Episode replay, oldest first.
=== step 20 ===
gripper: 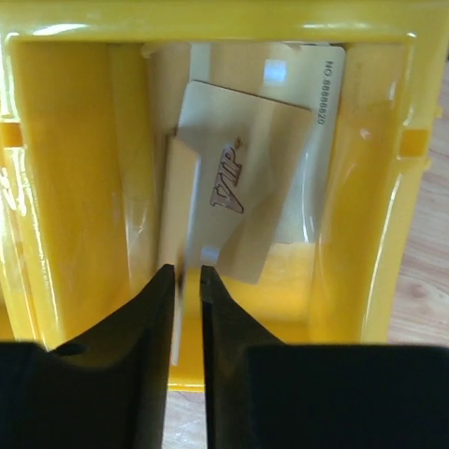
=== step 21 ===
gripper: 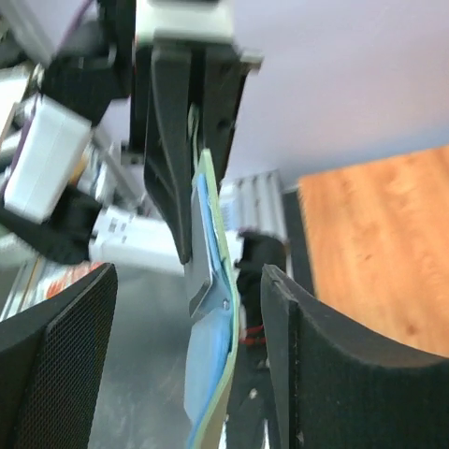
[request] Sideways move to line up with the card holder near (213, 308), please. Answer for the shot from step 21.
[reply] Right 1.0 centimeters.
